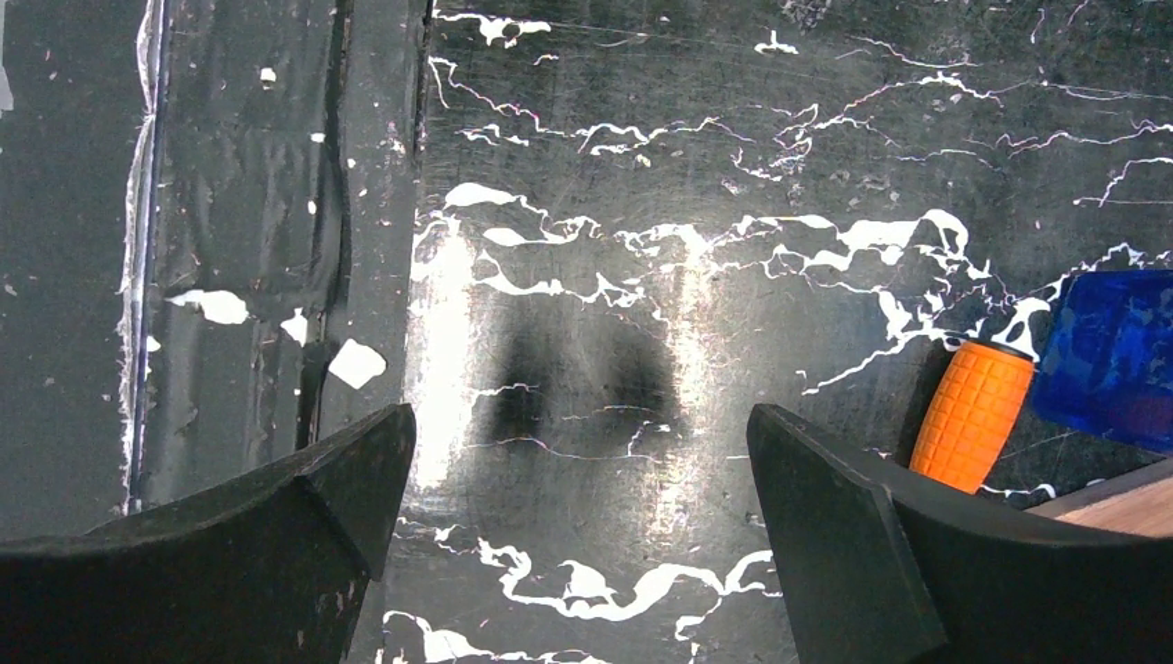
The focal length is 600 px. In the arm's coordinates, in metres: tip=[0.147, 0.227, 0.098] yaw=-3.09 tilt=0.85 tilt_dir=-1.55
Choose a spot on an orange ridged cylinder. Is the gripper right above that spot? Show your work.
Orange ridged cylinder: at (980, 397)
Where the gripper would land: (573, 381)
Gap right in the picture ≈ 0.145 m
Gap up in the picture ≈ -0.004 m
Picture right, in the arm's axes = (cos(yaw), sin(yaw)) = (cos(-3.09), sin(-3.09)) = (-0.999, -0.052)
Picture up, in the arm's axes = (-sin(yaw), cos(yaw)) = (0.052, -0.999)
Move = gap right × picture right + gap up × picture up = 0.145 × (-0.999, -0.052) + (-0.004) × (0.052, -0.999) = (-0.145, -0.004) m
Target = tip + move = (0.147, 0.227) + (-0.145, -0.004) = (0.002, 0.223) m
Length of the move = √((-0.145)² + (-0.004)²) = 0.145 m
Lined up (within 0.02 m)? 0.145 ≥ 0.02, so no
